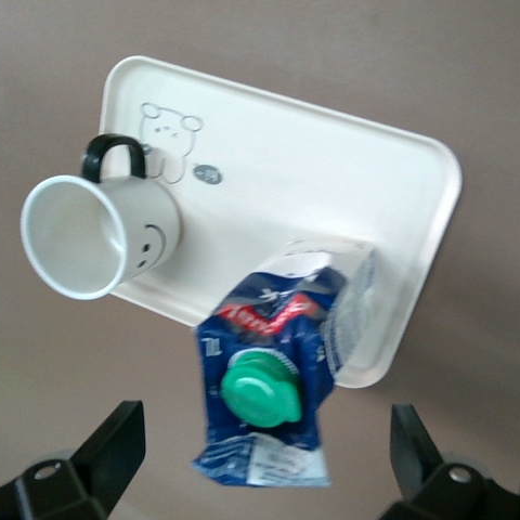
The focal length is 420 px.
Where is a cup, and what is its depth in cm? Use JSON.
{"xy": [103, 233], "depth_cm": 37.9}
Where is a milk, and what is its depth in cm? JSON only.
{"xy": [265, 367], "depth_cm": 17.2}
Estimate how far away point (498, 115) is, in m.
0.302
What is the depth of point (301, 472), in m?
0.181
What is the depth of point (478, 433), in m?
0.363
